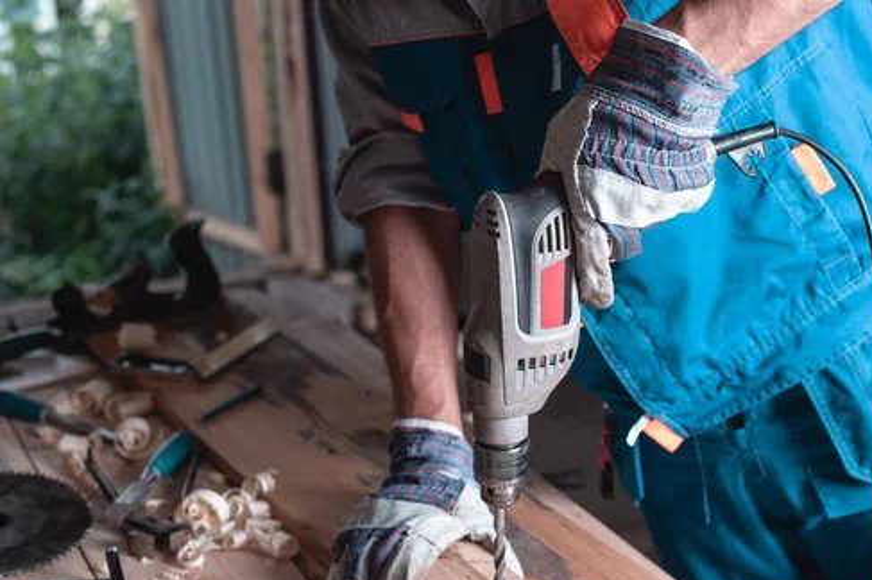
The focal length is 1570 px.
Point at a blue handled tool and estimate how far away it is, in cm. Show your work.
Location: (151, 475)
Edge pixels: (110, 521), (188, 434)
Apparent span = sqrt((188 - 110)^2 + (521 - 434)^2) = 117 px
Actual span: about 11.1 cm
Distance = focal length * actual span / apparent span = 1570 * 11.1 / 117 = 148.9 cm
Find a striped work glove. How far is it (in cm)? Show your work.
Location: (634, 145)
Edge pixels: (584, 299), (674, 34)
Apparent span = sqrt((674 - 584)^2 + (299 - 34)^2) = 280 px
Actual span: about 20.0 cm
Distance = focal length * actual span / apparent span = 1570 * 20.0 / 280 = 112.1 cm
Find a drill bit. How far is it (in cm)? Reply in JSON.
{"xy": [500, 561], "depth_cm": 121.9}
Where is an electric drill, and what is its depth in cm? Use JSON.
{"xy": [516, 335], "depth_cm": 113.9}
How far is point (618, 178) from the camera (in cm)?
112.0
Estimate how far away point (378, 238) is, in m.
1.508
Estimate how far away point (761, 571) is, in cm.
151.8
